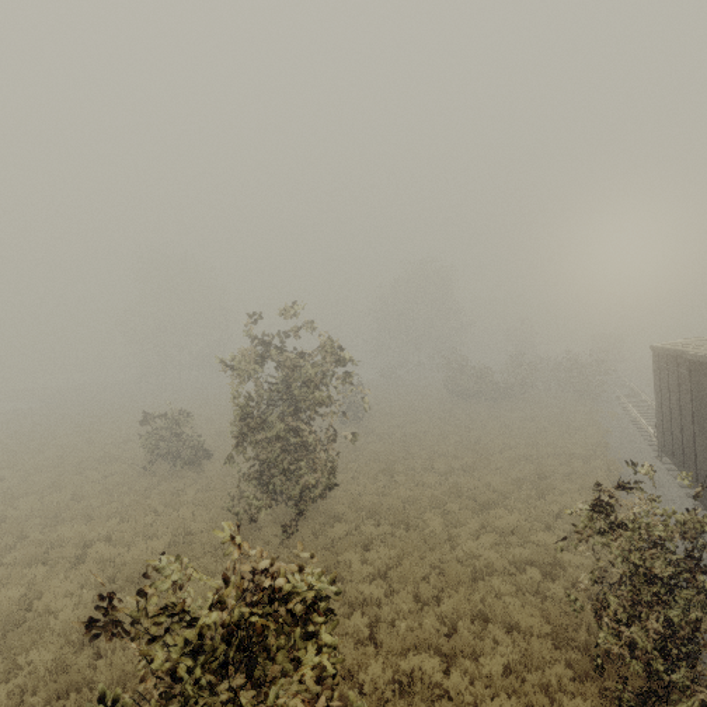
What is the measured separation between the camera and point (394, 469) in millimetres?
19210

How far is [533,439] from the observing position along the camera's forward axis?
25045mm

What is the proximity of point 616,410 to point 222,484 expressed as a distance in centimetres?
2675

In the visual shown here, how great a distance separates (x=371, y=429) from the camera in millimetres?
27153

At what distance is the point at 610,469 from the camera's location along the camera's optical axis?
19.3m

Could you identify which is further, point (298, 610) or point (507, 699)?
point (507, 699)

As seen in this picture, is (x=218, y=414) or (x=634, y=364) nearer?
(x=218, y=414)

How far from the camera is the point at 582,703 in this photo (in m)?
7.54

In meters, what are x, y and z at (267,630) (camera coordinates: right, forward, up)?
(-0.97, 5.16, -3.04)

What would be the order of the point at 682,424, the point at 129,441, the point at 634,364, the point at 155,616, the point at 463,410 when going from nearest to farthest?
1. the point at 155,616
2. the point at 682,424
3. the point at 129,441
4. the point at 463,410
5. the point at 634,364

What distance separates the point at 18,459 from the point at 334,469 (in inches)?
773

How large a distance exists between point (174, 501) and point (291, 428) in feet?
20.6

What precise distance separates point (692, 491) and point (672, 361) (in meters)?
4.89

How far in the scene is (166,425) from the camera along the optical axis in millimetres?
19748

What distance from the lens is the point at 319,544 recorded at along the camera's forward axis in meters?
13.1

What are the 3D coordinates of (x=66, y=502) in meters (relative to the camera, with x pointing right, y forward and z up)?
(-10.67, 16.51, -5.51)

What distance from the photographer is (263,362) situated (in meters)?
12.9

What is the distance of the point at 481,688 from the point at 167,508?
12241 mm

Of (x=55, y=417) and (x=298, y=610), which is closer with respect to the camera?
(x=298, y=610)

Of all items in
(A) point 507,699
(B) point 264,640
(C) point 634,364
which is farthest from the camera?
(C) point 634,364

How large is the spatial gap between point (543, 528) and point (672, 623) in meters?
7.18
